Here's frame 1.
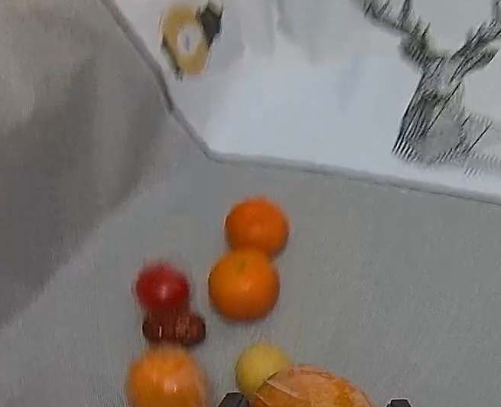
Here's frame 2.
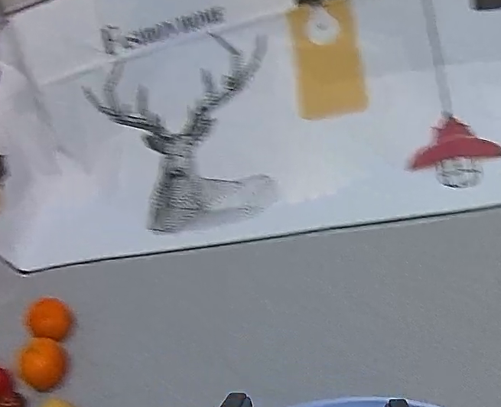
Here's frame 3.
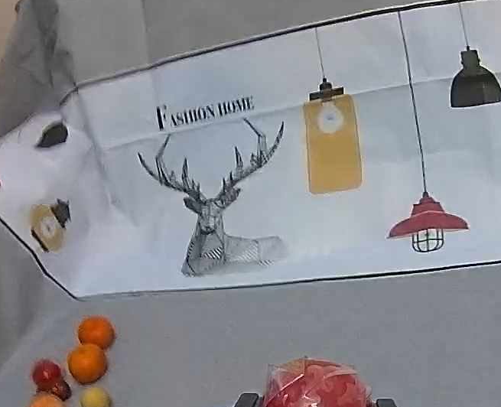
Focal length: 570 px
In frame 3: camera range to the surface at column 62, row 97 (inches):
31.0
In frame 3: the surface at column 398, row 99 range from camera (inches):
23.8
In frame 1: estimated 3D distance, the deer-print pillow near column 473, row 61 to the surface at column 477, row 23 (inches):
1.4
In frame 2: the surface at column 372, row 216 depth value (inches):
17.0
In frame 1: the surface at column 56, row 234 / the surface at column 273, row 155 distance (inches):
6.7
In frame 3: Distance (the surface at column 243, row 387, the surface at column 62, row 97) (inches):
20.9
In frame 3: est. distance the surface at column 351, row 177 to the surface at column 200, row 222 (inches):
7.4
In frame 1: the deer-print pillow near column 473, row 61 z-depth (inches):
16.3
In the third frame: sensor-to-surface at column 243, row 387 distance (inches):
17.3
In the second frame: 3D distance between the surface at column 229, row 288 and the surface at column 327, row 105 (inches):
7.6
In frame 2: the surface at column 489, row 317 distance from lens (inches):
12.3
